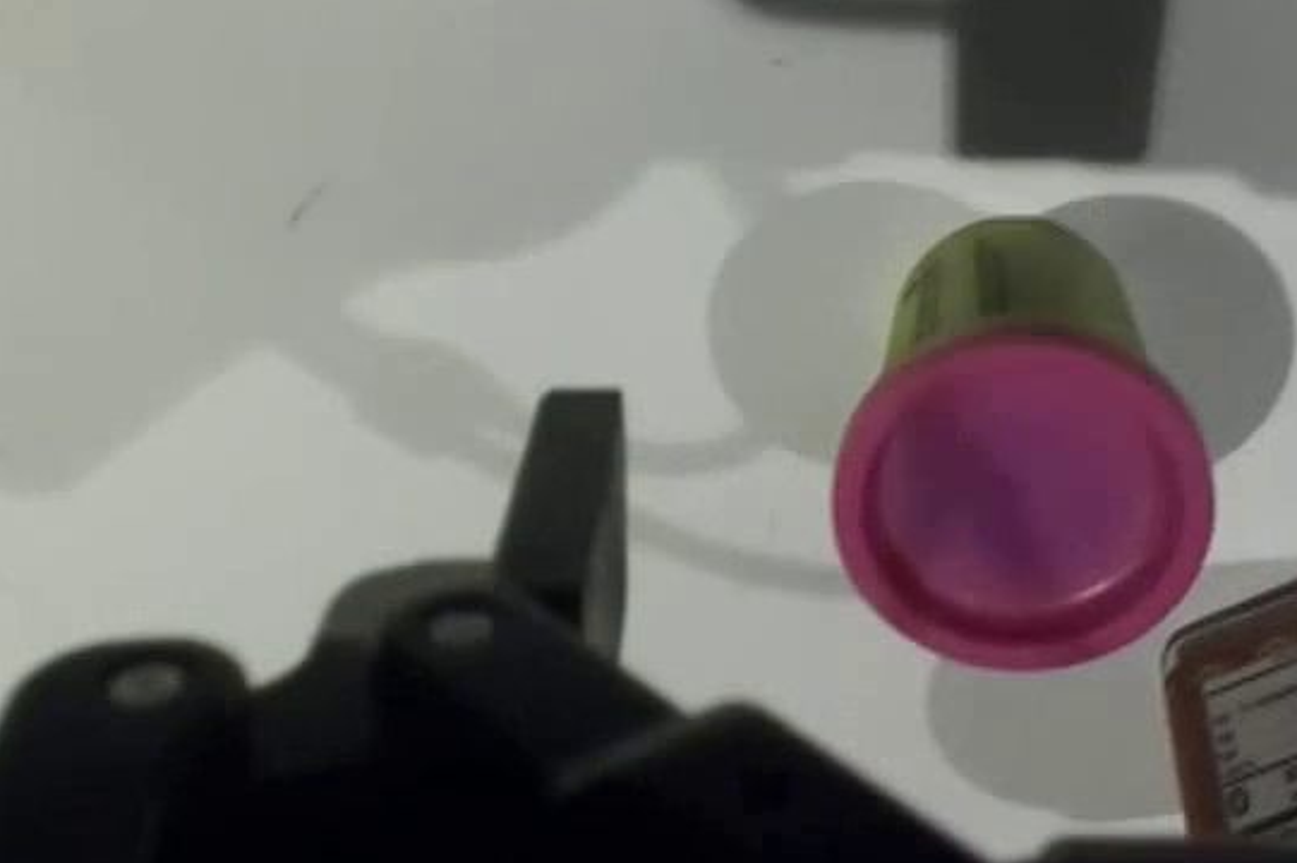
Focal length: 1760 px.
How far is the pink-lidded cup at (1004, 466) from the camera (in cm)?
24.9
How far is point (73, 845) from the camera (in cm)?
9.3
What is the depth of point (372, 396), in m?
0.300
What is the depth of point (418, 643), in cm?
11.2
